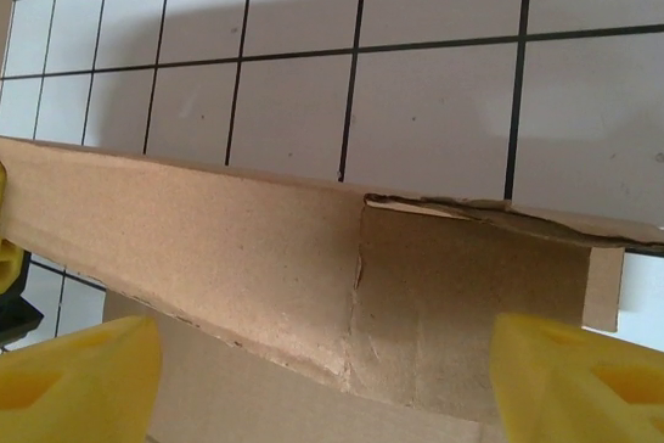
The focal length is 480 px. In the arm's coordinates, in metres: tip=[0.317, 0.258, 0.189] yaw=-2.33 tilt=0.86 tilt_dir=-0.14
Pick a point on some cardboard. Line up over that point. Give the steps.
Cardboard: at (371, 292)
Going straight down, the gripper lands at: (382, 325)
Error right in the picture ~ -0.002 m
Error up in the picture ~ 0.008 m
Picture right, in the arm's axes = (cos(yaw), sin(yaw)) = (cos(-2.33), sin(-2.33)) = (-0.688, -0.725)
Picture up, in the arm's axes = (-sin(yaw), cos(yaw)) = (0.725, -0.688)
Move = error right * picture right + error up * picture up = -0.002 * (-0.688, -0.725) + 0.008 * (0.725, -0.688) = (0.007, -0.004) m
Goal = tip + move = (0.317, 0.258) + (0.007, -0.004) = (0.324, 0.254) m
Length of the move = sqrt(0.007**2 + (-0.004)**2) = 0.008 m
Lined up before the move (within 0.02 m)? 0.008 < 0.02, so yes
